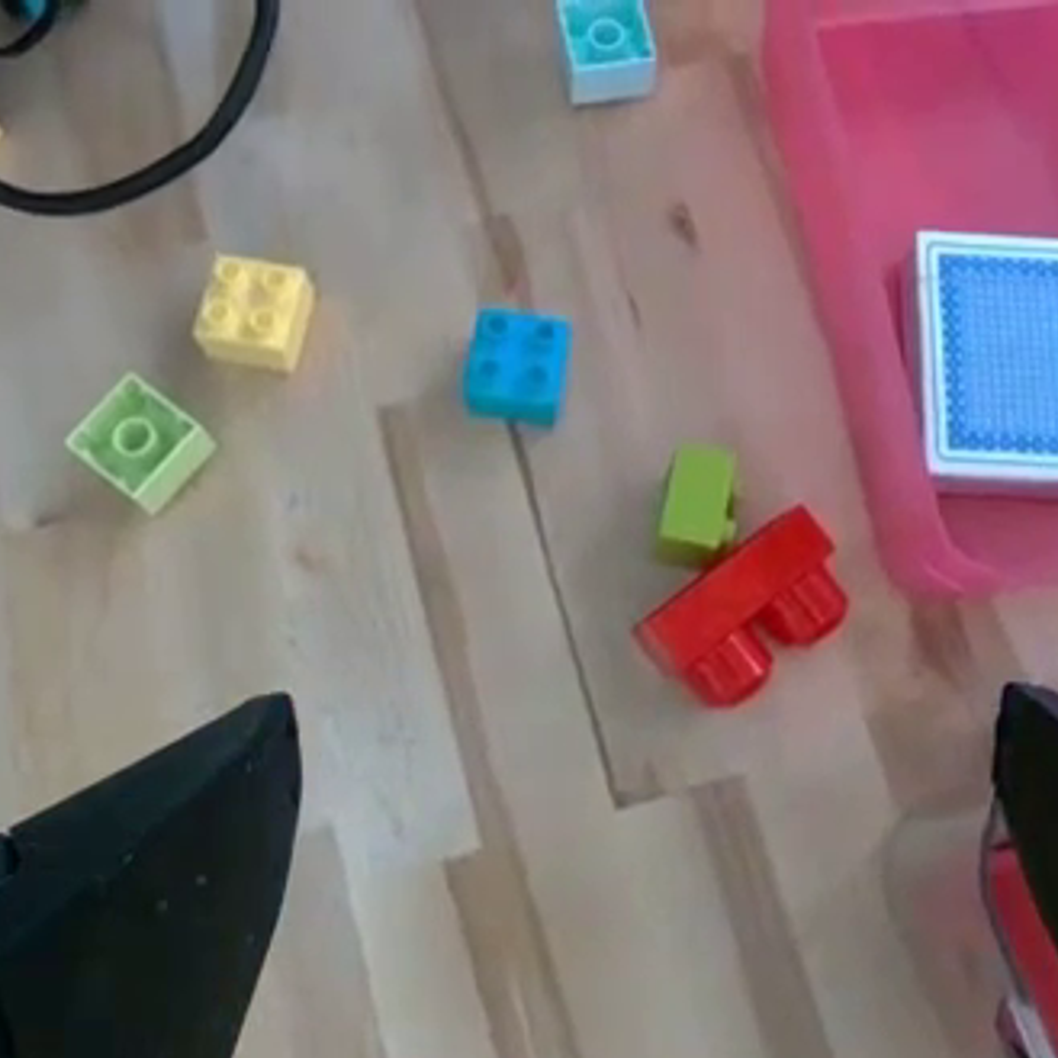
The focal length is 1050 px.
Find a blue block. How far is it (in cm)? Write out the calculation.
Location: (512, 364)
Edge pixels: (507, 420), (526, 309)
Size in pixels = √((526 − 507)² + (420 − 309)²) = 113 px
Physical size ≈ 3.9 cm
Depth = focal length × physical size / size in pixels = 1050 × 3.9 / 113 = 36.2 cm
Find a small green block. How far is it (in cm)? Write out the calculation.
Location: (699, 500)
Edge pixels: (696, 445), (696, 564)
Size in pixels = 564 − 445 = 119 px
Physical size ≈ 3.8 cm
Depth = focal length × physical size / size in pixels = 1050 × 3.8 / 119 = 33.5 cm
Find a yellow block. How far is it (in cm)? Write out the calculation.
Location: (255, 313)
Edge pixels: (200, 304), (308, 322)
Size in pixels = √((308 − 200)² + (322 − 304)²) = 109 px
Physical size ≈ 3.6 cm
Depth = focal length × physical size / size in pixels = 1050 × 3.6 / 109 = 34.7 cm
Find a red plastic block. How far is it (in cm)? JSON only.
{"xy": [741, 606], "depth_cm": 32.2}
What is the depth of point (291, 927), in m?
0.324
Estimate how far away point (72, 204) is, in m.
0.381
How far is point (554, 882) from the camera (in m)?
0.330
